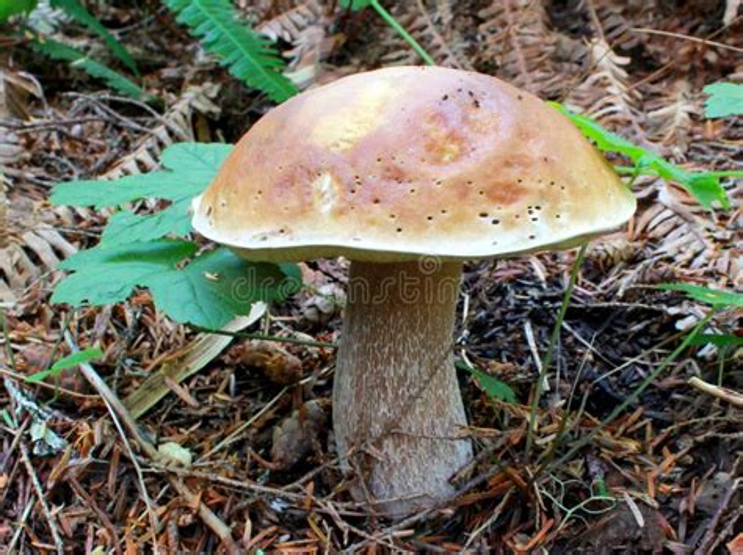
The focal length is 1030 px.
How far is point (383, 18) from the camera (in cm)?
63.1
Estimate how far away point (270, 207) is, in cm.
32.0
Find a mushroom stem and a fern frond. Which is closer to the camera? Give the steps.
Mushroom stem: at (402, 384), depth ≈ 37.3 cm
Fern frond: at (90, 66), depth ≈ 60.4 cm
Compare the depths: 37.3 < 60.4
Answer: mushroom stem
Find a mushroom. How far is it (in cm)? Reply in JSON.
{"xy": [406, 240], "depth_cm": 30.5}
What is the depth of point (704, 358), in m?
0.408
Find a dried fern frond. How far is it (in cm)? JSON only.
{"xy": [168, 130], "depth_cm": 57.0}
